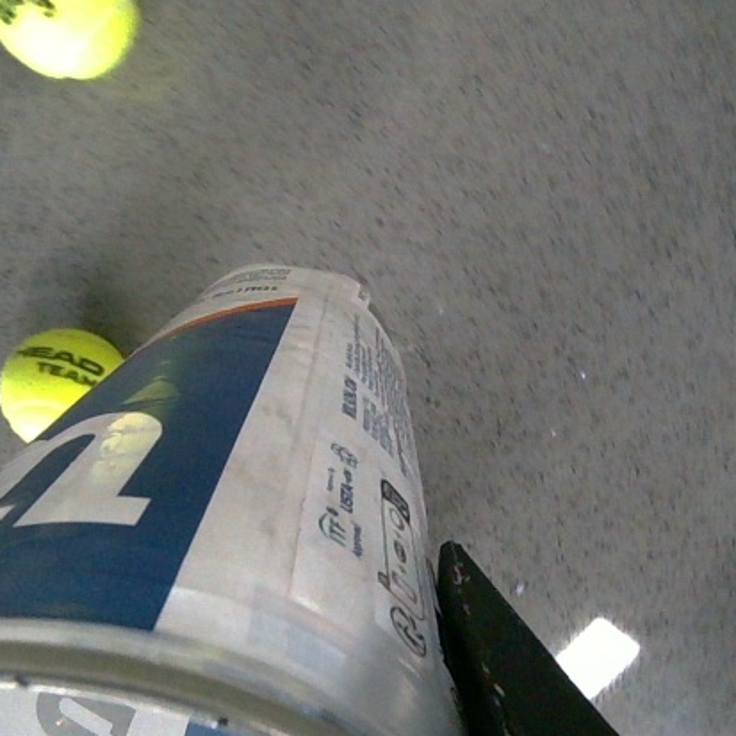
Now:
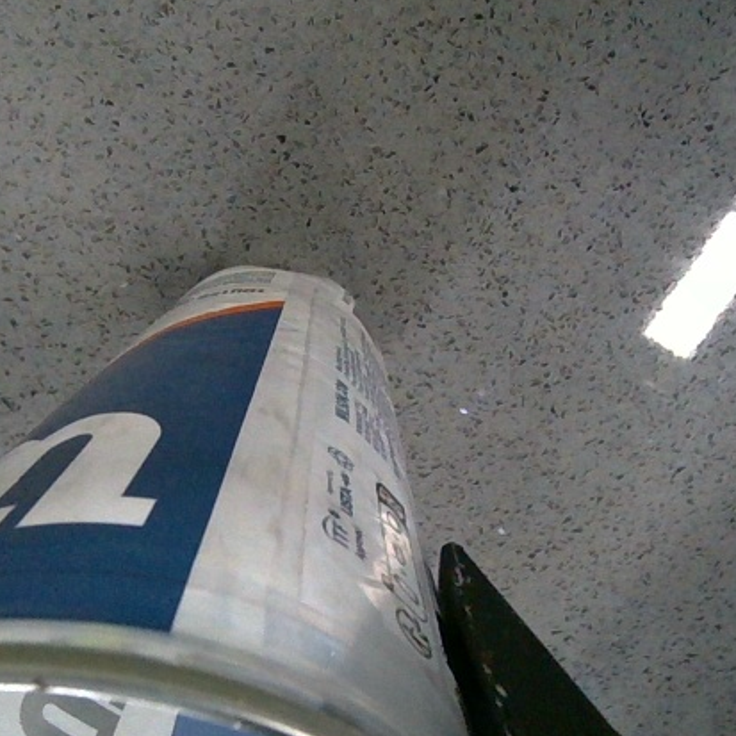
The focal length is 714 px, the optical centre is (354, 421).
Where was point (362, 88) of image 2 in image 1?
[657, 87]
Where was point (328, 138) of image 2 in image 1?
[627, 119]
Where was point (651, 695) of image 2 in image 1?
out of view
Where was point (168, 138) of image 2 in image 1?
[518, 110]
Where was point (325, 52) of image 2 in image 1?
[635, 62]
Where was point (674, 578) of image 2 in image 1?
out of view
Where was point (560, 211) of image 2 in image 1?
out of view
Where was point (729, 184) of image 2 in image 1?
out of view
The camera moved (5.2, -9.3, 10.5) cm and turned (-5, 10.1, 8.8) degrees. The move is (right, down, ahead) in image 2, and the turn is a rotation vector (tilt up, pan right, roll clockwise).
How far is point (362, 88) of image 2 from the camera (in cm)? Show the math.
In image 1: (657, 87)
Lens distortion: small
Corrected for the turn = (657, 87) rotated by (5, -10.1, -8.8) degrees = (471, -6)
Shift in x = 471 - 362 = 109 px
Pixels from centre = 471 - 354 = 117 px
Depth = (focal length * move right - pixels from centre * move ahead) / shift = (714 * 5.2 - 117 * 10.5) / 109 = (3712.8 - 1228.5) / 109 = 2484.3 / 109 = 22.8 cm
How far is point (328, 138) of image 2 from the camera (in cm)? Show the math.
In image 1: (627, 119)
Lens distortion: small
Corrected for the turn = (627, 119) rotated by (5, -10.1, -8.8) degrees = (446, 29)
Shift in x = 446 - 328 = 118 px
Pixels from centre = 446 - 354 = 92 px
Depth = (focal length * move right - pixels from centre * move ahead) / shift = (714 * 5.2 - 92 * 10.5) / 118 = (3712.8 - 966) / 118 = 2746.8 / 118 = 23.3 cm
